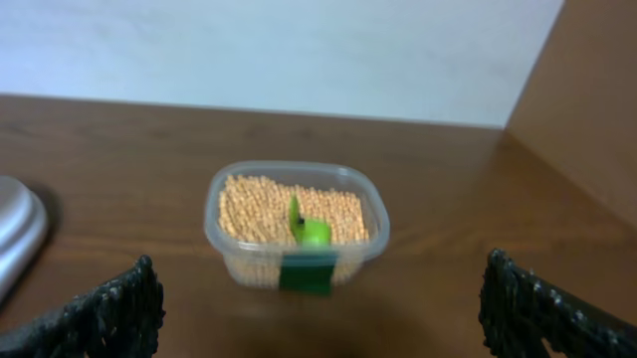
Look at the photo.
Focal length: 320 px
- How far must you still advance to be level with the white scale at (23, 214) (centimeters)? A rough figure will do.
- 17 cm forward.
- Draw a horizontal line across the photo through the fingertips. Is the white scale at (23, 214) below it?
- No.
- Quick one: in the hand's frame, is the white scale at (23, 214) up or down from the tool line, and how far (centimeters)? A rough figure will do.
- It's 8 cm down in the gripper's frame.
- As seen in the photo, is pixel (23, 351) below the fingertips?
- Yes.
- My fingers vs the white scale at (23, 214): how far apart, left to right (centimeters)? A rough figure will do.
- For the white scale at (23, 214): 26 cm left.
